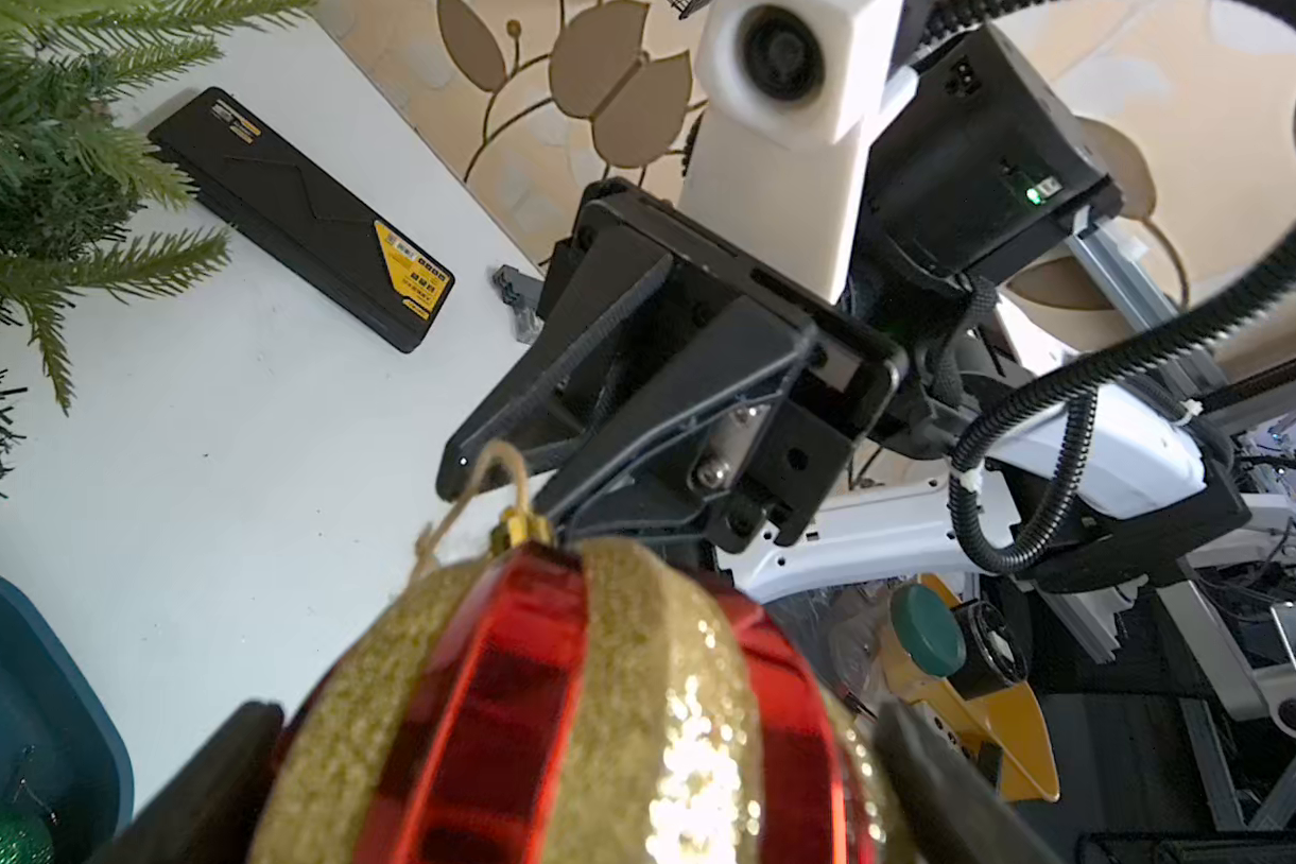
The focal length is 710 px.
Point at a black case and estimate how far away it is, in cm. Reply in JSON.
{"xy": [312, 218], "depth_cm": 57.9}
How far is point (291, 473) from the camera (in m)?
0.494
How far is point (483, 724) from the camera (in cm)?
7.0
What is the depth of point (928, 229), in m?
0.237
